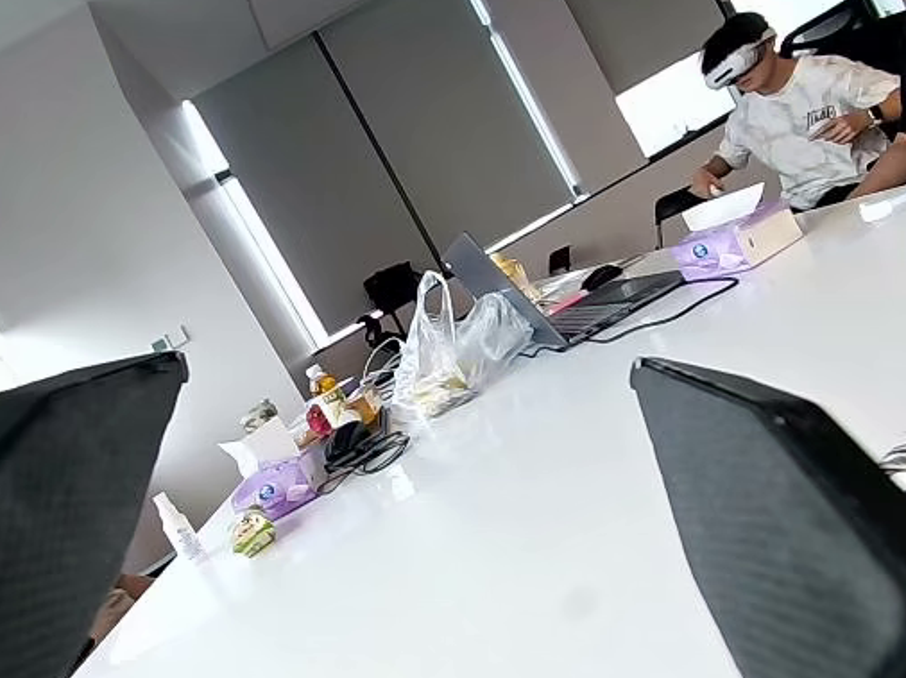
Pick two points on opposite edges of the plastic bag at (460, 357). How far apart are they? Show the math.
Real span ≈ 17.3 cm
Endpoints: (404, 342), (501, 368)
Apparent span = sqrt((501 - 404)^2 + (368 - 342)^2) = 100 px
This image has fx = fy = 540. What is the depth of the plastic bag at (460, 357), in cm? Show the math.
Depth = focal length * real span / apparent span = 540 * 17.3 / 100 = 93.4 cm
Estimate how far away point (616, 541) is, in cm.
33.2
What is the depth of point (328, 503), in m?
0.759
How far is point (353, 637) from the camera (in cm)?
39.3
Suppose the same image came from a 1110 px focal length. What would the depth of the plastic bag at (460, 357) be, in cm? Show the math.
Depth = focal length * real span / apparent span = 1110 * 17.3 / 100 = 192.0 cm
